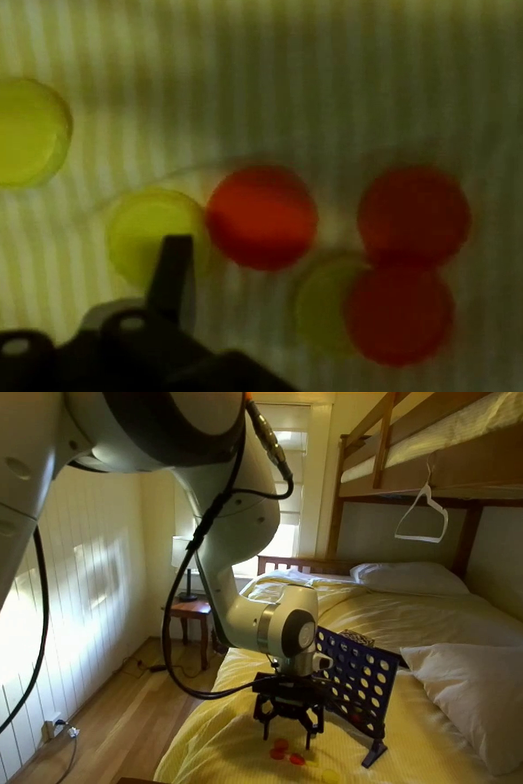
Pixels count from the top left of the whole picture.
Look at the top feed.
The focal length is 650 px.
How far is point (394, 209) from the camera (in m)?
0.19
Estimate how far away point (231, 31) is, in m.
0.18
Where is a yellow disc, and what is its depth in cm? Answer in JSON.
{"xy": [140, 229], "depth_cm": 19.4}
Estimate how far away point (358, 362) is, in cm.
20.2
